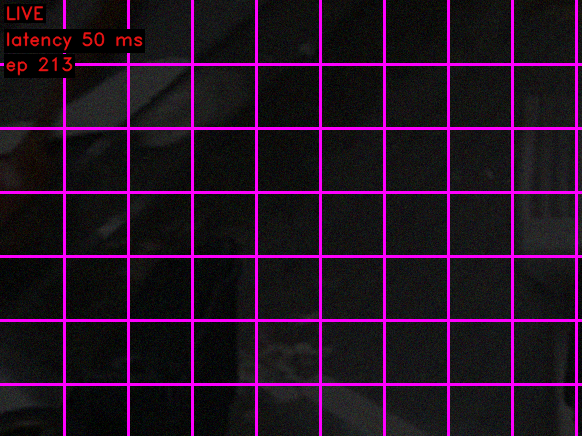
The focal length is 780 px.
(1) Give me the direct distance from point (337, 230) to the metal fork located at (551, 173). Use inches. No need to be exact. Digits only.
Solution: 3
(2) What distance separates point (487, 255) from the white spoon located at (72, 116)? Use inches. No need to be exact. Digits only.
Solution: 7
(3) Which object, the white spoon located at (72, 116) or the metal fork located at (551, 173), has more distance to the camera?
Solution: white spoon
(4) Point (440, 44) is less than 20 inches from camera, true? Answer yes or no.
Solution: yes
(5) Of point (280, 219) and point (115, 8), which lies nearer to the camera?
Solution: point (280, 219)
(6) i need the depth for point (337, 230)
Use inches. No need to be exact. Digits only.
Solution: 10
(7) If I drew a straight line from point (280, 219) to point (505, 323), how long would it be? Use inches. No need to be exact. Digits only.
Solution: 3
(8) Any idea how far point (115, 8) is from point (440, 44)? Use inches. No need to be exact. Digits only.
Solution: 6
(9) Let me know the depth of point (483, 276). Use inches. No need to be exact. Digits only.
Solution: 10
